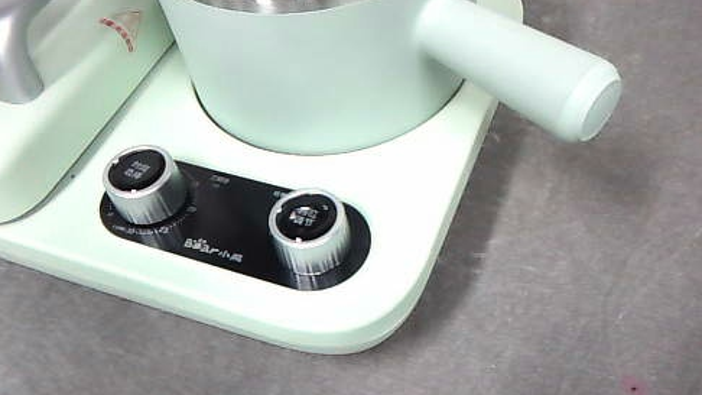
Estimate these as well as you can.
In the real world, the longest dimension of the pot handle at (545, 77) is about 0.087 m.
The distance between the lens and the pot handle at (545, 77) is 0.243 m.
